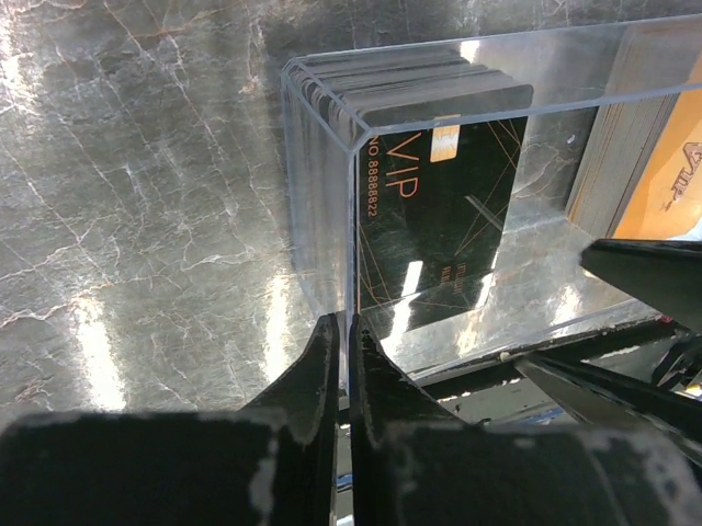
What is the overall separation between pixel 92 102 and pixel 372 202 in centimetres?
8.3

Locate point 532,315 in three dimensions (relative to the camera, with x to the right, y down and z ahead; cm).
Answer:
(11.1, 3.2, 29.0)

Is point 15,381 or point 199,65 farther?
point 15,381

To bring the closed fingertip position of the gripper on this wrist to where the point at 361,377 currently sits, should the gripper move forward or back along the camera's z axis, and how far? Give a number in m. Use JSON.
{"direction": "back", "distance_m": 0.056}

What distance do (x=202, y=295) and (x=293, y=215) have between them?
4.8cm

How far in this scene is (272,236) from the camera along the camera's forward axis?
0.600ft

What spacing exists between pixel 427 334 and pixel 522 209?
8.3 centimetres

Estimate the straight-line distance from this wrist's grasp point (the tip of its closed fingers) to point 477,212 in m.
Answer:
0.056

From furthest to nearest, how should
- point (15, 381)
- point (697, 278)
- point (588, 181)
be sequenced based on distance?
1. point (588, 181)
2. point (15, 381)
3. point (697, 278)

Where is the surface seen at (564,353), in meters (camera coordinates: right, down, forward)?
(0.156, 0.066, 0.346)

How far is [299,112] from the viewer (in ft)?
0.491

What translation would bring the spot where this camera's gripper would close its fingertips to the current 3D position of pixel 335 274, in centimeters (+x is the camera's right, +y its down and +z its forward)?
(-0.5, -1.4, 4.1)

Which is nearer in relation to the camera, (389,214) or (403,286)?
(389,214)

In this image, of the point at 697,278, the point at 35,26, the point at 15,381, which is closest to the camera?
the point at 35,26

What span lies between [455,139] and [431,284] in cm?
5.4

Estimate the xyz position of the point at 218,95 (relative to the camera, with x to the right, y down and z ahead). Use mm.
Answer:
(-40, -51, 145)

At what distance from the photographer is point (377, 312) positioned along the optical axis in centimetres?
16.5

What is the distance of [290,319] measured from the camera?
21.3cm

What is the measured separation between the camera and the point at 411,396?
85 mm

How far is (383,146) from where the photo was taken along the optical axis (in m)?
0.125

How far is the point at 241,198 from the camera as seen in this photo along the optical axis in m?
0.169

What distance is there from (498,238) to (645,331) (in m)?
0.297

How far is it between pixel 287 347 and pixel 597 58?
173 millimetres

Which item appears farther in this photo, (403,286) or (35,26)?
(403,286)

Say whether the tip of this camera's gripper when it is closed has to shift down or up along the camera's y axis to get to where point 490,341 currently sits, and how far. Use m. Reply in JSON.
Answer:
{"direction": "down", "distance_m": 0.029}

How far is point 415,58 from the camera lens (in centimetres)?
15.4

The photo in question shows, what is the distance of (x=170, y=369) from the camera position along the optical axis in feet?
0.670
